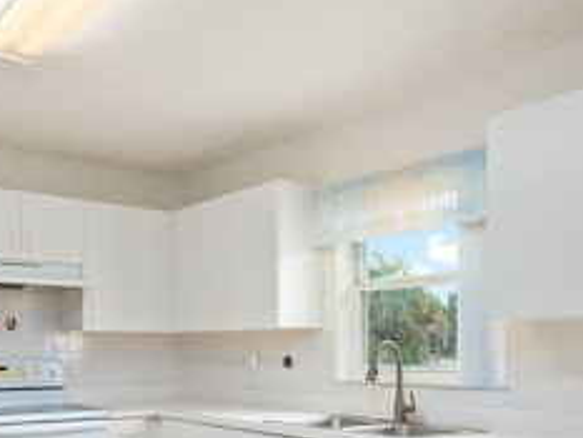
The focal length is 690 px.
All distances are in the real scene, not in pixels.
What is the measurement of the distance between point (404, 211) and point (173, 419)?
153 cm

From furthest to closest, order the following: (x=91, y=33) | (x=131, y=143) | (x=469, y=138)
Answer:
(x=131, y=143) > (x=469, y=138) > (x=91, y=33)

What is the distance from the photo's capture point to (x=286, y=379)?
12.7ft

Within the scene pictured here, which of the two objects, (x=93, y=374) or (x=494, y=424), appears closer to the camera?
(x=494, y=424)

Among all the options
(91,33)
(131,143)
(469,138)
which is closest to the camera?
(91,33)

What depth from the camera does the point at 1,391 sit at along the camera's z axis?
357 centimetres

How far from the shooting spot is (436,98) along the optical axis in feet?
11.3

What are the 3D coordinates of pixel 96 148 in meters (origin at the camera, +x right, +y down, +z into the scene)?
(-1.17, -0.41, 4.11)

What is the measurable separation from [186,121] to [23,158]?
1.10 meters

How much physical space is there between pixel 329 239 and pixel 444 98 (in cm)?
84

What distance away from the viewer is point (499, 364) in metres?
3.02

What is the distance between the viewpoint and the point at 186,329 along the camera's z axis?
4100mm

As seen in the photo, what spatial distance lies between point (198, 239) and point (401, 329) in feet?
4.31

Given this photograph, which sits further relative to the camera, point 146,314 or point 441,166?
point 146,314

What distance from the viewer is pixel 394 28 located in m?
2.82

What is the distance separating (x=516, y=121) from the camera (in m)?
2.74

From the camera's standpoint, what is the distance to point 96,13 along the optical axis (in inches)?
98.4

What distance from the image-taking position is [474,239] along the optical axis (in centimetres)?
322

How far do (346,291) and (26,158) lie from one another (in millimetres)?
2038

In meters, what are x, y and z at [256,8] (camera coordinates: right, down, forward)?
(-0.15, -0.70, 2.57)

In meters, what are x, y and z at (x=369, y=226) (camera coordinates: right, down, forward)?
(0.35, 0.06, 3.54)

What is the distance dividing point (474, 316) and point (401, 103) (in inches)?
42.2

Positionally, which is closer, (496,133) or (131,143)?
(496,133)
